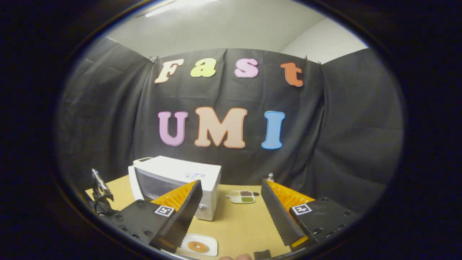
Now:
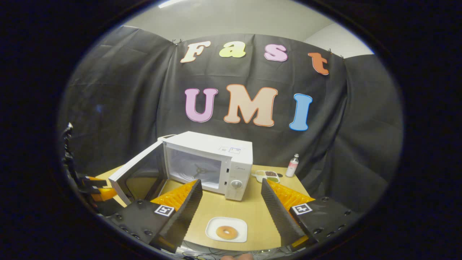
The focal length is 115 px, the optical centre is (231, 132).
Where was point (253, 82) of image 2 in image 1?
[222, 103]
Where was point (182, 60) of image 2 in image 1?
[156, 81]
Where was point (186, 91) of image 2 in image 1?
[159, 114]
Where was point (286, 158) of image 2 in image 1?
[261, 177]
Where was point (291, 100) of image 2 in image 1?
[262, 118]
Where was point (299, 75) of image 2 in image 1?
[270, 91]
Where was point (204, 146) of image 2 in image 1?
[170, 172]
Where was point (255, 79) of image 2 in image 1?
[224, 100]
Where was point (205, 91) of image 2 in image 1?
[176, 114]
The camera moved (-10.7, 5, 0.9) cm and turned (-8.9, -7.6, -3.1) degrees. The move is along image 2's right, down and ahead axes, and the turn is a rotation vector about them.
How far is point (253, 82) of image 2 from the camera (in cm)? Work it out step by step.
Same point in image 1: (222, 103)
Lens distortion: too large to triangulate
Depth by eye ≈ 76.4 cm
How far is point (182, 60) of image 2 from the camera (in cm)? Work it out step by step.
Same point in image 1: (156, 81)
Lens distortion: too large to triangulate
Depth by eye ≈ 75.0 cm
